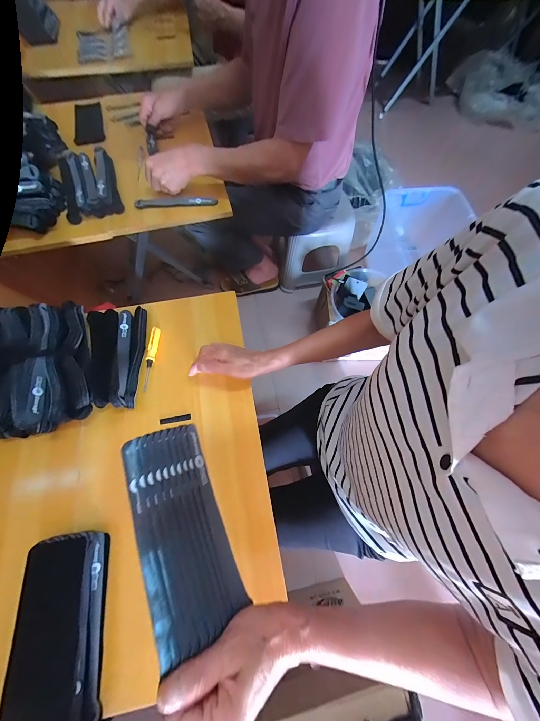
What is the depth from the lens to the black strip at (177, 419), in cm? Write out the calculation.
Edges: (159, 422), (191, 417)
Real span across the view ≈ 5.6 cm
Apparent span = √((191 − 159)² + (422 − 417)²) = 32 px
Focal length ≈ 240 px
Depth = focal length × real span / apparent span = 240 × 5.6 / 32 = 42.0 cm
